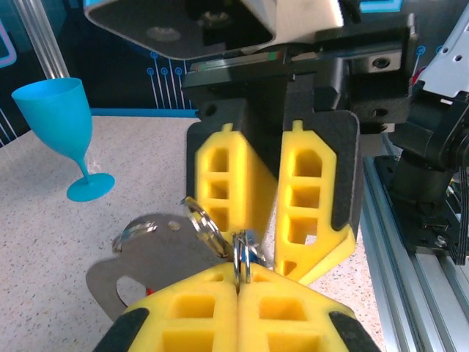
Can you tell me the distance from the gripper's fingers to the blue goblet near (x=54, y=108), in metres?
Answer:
around 0.357 m
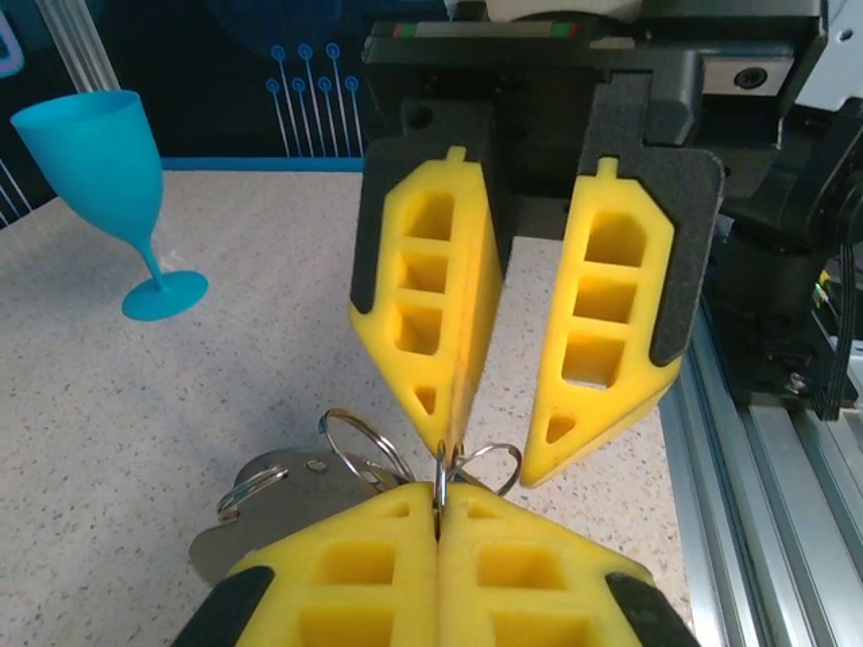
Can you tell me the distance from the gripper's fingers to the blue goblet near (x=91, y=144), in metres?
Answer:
around 0.376 m
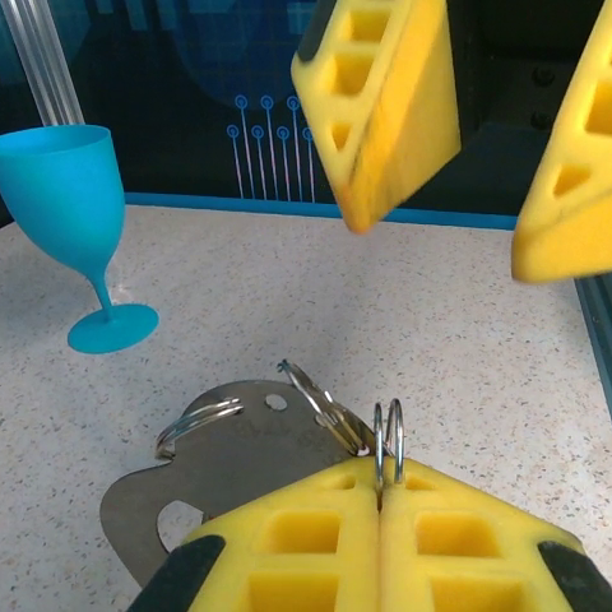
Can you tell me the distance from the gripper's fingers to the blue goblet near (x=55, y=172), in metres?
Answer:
around 0.336 m
